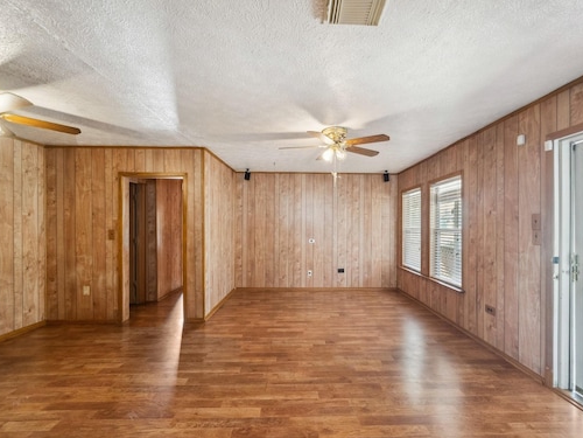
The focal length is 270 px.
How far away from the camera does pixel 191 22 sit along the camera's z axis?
150cm

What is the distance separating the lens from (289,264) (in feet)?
19.1

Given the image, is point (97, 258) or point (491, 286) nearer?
point (491, 286)

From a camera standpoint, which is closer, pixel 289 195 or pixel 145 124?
pixel 145 124

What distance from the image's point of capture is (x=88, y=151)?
13.5 feet

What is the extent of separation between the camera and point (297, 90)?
7.31 ft

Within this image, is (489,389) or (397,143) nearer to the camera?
(489,389)

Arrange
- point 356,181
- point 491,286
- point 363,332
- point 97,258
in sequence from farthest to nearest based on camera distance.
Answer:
point 356,181 → point 97,258 → point 363,332 → point 491,286

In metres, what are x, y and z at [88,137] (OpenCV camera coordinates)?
(-2.60, -1.05, 3.68)

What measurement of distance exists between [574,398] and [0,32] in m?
4.61

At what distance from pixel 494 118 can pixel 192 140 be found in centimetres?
358

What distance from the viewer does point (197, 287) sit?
4048 mm

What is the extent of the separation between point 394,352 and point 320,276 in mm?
2935

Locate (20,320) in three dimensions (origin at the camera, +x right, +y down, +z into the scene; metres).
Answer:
(-3.49, 1.32, 3.74)

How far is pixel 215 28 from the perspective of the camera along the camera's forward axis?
5.07 ft

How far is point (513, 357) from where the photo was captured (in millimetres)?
2566

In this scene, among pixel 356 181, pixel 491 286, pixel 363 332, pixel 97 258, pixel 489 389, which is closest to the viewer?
pixel 489 389

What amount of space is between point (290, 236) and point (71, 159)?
12.5 ft

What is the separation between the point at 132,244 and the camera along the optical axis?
5.18 m

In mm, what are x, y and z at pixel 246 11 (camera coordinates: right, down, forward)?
(-220, -1057, 1413)

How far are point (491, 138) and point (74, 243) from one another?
566 cm

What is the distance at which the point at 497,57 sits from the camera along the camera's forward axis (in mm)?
1702

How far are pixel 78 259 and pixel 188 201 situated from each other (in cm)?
180
